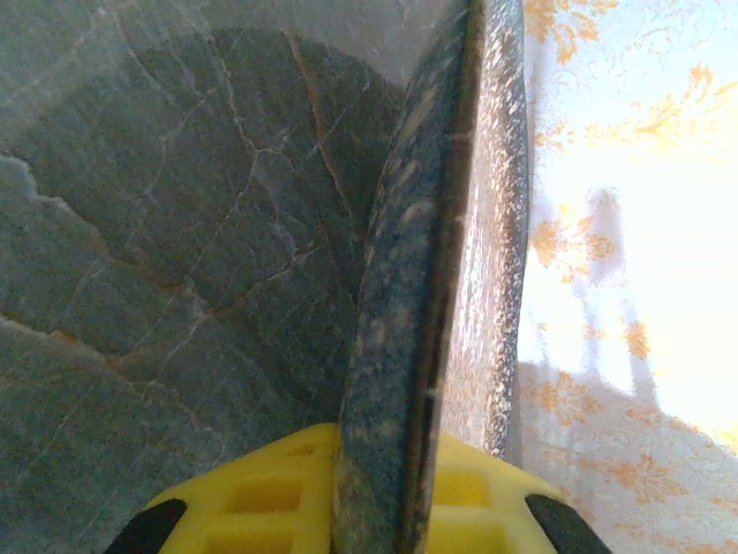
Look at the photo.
<question>the depth at point [63, 64]?</question>
<answer>0.08 m</answer>
<question>What's farther from the viewpoint: point [84, 309] or point [275, 189]?</question>
<answer>Point [275, 189]</answer>
<question>Which is further off, point [256, 40] or point [403, 441]?</question>
<answer>Point [256, 40]</answer>
